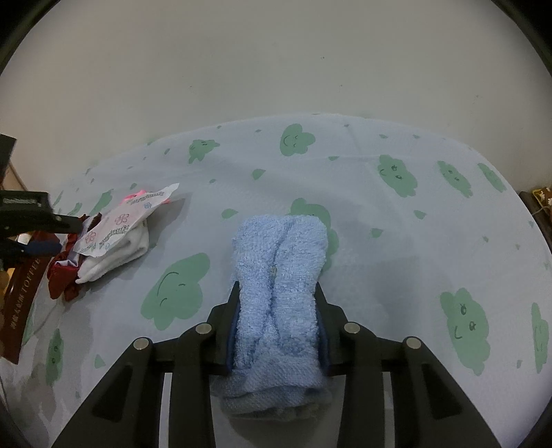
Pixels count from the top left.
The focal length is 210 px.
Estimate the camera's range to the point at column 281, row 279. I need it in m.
0.101 metres, roughly.
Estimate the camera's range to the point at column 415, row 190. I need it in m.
0.168 metres, roughly.
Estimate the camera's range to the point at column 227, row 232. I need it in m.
0.163 metres, roughly.
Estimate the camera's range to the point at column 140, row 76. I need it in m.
0.223 metres, roughly.
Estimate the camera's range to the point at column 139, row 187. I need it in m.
0.236 metres, roughly.
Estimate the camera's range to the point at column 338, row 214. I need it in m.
0.160 metres, roughly.
